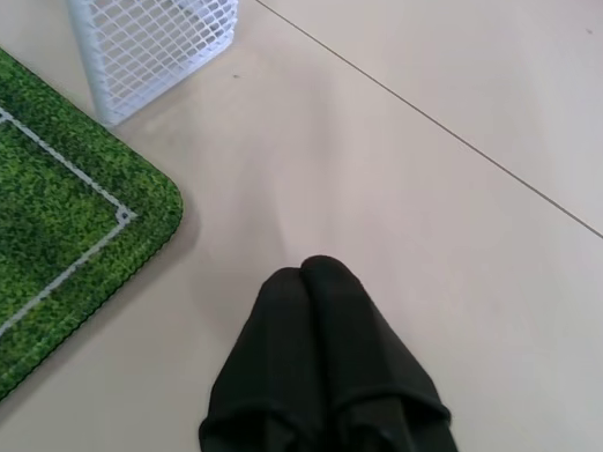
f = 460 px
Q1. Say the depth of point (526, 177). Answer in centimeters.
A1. 17.3 cm from the camera.

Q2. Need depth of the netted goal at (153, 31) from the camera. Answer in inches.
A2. Somewhere near 5.5 in.

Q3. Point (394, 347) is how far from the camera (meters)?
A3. Looks like 0.068 m.

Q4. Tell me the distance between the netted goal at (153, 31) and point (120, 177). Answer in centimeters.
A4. 4.6 cm

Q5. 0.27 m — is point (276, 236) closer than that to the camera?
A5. Yes

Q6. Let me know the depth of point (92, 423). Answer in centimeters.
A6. Its depth is about 10.3 cm.

